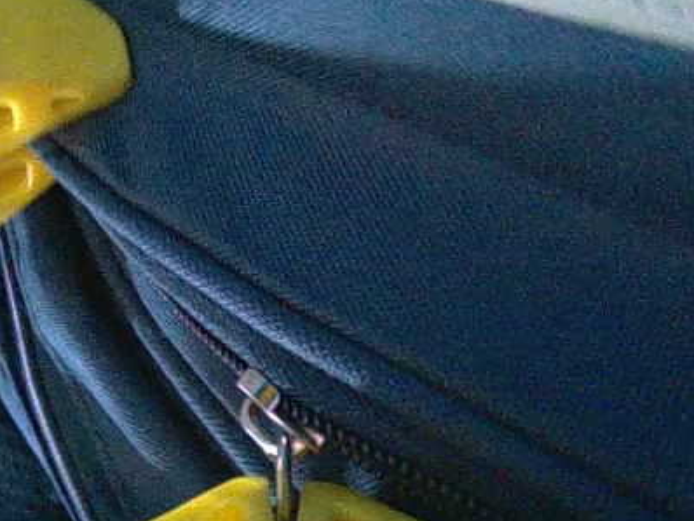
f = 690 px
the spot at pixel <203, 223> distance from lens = 10.0 centimeters.
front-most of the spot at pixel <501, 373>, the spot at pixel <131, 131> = The spot at pixel <501, 373>.
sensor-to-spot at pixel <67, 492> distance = 13.5 centimeters.
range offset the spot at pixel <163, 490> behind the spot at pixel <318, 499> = 3.6 centimeters.
